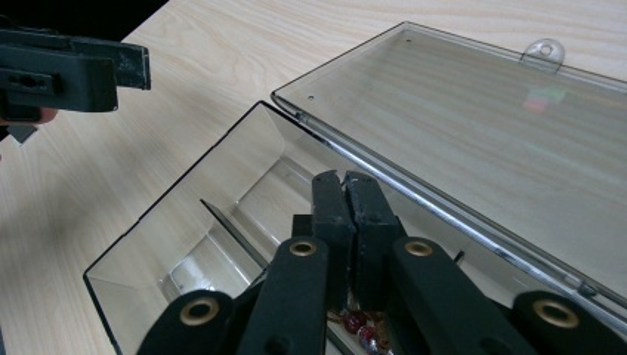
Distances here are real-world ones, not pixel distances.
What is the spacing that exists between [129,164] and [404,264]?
0.815ft

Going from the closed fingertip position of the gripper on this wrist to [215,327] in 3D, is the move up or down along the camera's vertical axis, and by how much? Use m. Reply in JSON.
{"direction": "down", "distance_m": 0.018}

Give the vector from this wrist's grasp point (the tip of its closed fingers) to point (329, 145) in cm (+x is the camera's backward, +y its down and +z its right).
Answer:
(-3.3, -2.1, -0.2)

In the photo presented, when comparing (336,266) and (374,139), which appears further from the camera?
(374,139)

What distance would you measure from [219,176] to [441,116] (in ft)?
0.431

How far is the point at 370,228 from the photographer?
0.245ft

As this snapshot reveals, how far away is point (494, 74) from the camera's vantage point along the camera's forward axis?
0.188m

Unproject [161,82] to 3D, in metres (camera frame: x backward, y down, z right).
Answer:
(-0.295, -0.087, -0.139)

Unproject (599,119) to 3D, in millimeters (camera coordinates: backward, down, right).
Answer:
(-157, -29, 141)

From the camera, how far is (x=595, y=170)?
147mm

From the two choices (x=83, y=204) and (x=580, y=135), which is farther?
(x=83, y=204)

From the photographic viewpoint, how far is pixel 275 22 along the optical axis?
11.21 inches

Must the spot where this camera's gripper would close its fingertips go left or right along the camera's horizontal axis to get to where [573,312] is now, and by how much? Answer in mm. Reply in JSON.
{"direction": "right", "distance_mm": 35}

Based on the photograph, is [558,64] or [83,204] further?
[83,204]

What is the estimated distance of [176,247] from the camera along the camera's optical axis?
18.5 centimetres

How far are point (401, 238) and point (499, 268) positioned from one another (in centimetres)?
9.0

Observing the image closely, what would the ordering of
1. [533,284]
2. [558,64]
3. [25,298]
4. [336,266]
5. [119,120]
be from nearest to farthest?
[336,266]
[533,284]
[558,64]
[25,298]
[119,120]

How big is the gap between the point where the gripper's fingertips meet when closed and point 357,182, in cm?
1.6

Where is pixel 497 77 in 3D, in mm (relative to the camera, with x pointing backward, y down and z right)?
(-187, -58, 108)

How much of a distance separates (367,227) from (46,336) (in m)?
0.230

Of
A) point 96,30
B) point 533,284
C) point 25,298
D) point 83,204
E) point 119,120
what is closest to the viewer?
point 533,284

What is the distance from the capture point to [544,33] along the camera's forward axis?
19.2 cm

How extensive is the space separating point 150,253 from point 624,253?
0.217m

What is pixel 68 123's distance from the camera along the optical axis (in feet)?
1.022

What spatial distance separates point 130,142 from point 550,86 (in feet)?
0.969

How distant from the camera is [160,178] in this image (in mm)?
233

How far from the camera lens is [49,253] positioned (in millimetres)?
231
